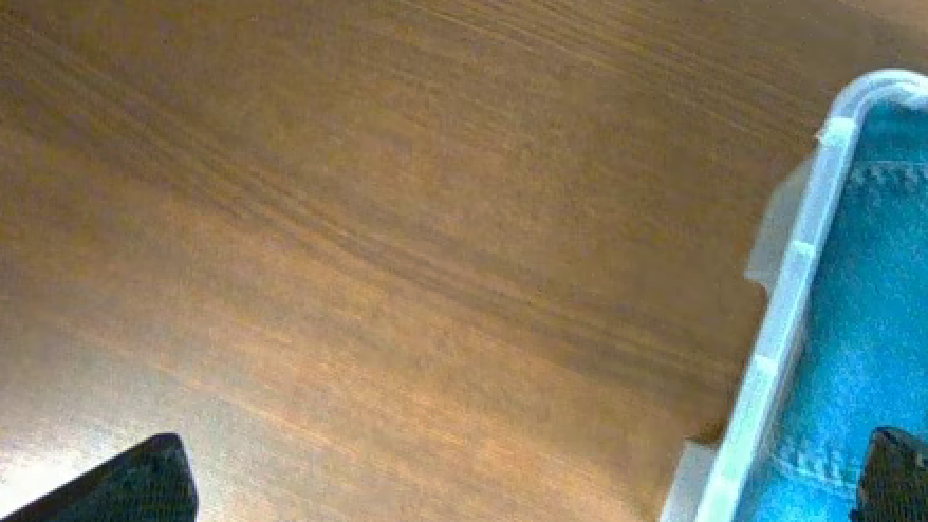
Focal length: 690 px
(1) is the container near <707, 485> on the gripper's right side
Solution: yes
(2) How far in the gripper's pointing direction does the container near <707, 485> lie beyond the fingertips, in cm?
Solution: 13.3 cm
